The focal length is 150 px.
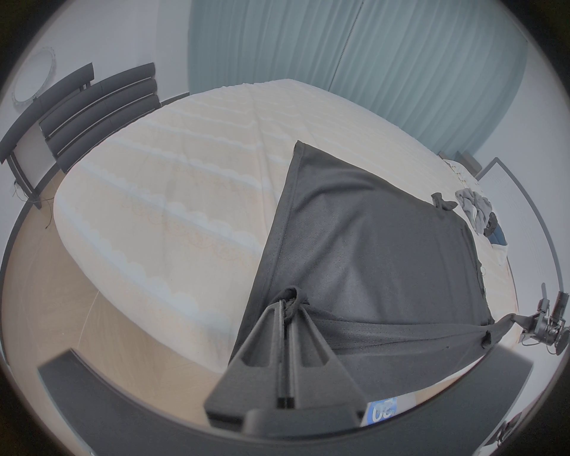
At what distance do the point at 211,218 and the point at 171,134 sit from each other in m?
0.217

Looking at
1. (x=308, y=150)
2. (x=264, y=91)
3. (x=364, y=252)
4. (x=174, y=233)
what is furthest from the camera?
(x=264, y=91)

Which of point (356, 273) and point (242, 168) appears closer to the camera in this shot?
point (356, 273)

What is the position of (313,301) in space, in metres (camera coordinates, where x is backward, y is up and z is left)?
(-0.123, -0.063, -0.025)

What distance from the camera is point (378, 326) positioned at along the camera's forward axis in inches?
4.87

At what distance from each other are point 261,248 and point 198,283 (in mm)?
66

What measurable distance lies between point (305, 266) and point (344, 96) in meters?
1.663

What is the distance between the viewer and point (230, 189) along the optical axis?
17.6 cm

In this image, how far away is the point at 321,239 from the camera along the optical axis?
160 mm

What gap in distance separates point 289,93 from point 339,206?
0.658m

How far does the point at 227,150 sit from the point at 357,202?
212 mm

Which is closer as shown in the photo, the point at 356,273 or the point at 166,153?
the point at 356,273

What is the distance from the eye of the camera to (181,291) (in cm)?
11.0

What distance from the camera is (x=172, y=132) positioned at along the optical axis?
0.714 feet

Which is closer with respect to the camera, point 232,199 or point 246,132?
point 232,199

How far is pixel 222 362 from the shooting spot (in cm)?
9.6

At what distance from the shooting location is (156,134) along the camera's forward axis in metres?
0.205

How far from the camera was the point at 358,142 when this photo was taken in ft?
1.192

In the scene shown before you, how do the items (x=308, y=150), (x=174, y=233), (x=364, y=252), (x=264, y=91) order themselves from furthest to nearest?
(x=264, y=91), (x=308, y=150), (x=364, y=252), (x=174, y=233)

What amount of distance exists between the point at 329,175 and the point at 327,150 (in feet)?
0.335

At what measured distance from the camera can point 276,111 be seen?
14.05 inches

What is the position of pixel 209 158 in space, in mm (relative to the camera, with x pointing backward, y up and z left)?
(-198, 101, 109)

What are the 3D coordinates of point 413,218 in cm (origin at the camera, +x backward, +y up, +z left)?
(-23.0, 1.7, -23.7)
